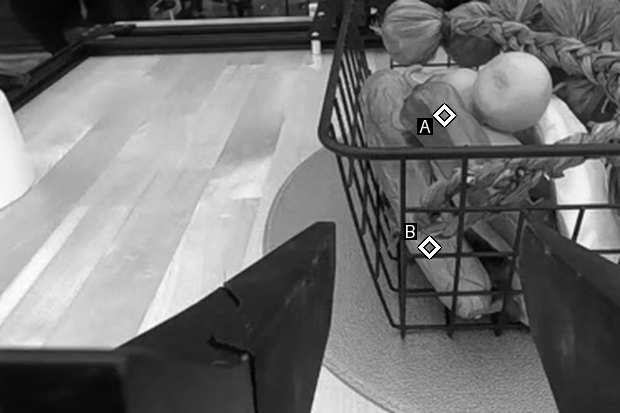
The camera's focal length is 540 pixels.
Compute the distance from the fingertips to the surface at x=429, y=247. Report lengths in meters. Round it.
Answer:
0.16
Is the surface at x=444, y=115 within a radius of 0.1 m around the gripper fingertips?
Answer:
no
